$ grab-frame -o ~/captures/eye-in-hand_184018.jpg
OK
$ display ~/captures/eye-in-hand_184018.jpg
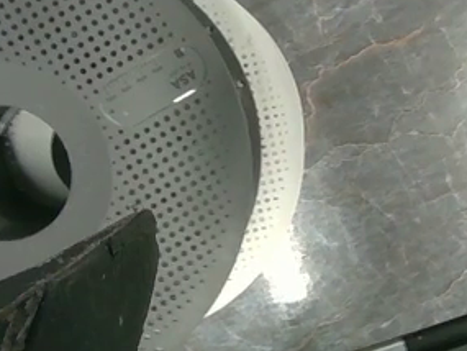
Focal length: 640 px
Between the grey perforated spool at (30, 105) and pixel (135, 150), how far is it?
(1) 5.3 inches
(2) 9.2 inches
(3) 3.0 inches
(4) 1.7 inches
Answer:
4
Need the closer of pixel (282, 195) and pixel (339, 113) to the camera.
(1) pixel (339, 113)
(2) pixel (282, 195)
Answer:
2
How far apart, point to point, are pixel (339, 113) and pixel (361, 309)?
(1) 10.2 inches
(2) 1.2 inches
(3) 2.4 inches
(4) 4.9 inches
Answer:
4
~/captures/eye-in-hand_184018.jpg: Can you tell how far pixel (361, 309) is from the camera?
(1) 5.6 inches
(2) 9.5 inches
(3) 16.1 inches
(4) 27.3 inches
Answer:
3
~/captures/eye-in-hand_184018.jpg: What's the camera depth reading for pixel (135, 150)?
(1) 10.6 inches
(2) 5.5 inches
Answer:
1
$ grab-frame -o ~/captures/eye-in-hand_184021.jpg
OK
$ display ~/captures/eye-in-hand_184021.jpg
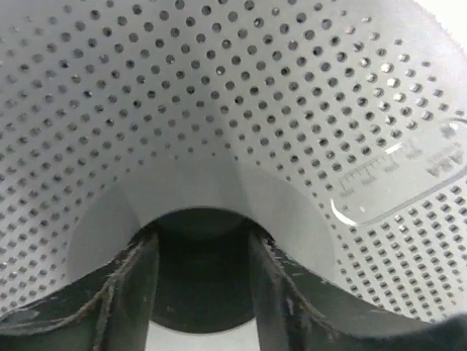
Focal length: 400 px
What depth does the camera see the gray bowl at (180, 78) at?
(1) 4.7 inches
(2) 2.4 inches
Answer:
1
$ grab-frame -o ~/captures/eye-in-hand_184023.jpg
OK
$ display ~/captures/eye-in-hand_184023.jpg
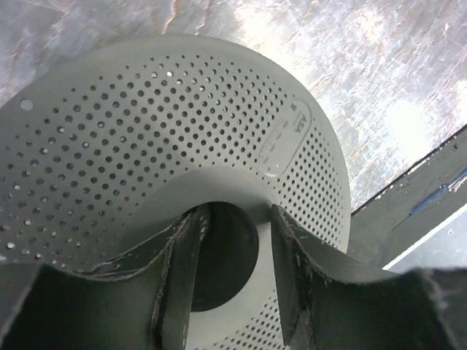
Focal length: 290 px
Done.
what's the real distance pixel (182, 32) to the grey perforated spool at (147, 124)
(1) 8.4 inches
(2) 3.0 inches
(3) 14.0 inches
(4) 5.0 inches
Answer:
4
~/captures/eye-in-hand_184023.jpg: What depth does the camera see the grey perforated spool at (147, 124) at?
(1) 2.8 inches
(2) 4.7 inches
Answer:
2
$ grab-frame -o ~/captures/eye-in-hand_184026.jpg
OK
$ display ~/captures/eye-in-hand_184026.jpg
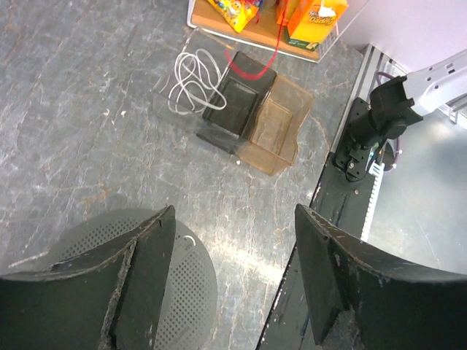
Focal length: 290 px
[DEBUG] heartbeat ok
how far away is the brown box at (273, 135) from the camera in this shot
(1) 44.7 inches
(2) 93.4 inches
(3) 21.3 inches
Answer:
3
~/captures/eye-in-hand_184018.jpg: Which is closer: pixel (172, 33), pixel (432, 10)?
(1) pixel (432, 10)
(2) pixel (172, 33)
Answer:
2
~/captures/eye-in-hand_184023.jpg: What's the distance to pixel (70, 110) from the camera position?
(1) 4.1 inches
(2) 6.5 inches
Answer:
1
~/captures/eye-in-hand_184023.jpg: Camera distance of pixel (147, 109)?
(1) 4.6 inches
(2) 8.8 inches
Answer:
1
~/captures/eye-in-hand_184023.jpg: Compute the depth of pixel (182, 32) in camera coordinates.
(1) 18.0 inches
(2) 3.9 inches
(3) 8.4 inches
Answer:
3
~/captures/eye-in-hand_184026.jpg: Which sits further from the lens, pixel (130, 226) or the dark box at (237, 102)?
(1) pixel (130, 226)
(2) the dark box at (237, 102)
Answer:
2
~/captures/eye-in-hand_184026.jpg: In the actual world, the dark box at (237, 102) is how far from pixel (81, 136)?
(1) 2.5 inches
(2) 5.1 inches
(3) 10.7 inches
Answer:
3
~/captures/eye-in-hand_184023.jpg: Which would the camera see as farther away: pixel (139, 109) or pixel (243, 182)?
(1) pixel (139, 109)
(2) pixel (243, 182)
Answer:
2
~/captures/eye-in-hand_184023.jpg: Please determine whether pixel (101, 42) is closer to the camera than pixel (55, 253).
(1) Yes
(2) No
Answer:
2
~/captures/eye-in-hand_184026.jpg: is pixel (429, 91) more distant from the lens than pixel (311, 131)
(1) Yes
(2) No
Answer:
2
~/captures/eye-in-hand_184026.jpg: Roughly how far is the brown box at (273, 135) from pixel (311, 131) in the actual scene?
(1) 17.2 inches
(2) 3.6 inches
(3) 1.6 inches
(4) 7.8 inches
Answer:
2
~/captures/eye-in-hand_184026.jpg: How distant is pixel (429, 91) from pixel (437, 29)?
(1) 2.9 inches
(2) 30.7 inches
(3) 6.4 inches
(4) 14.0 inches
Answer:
4
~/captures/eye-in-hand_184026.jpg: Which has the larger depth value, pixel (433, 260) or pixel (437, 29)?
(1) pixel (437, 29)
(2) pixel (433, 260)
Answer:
1
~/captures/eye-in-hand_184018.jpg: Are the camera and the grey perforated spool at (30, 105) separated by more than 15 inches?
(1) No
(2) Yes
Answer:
1
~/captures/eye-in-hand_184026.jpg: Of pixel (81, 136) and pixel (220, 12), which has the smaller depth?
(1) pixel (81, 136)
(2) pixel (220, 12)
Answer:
1
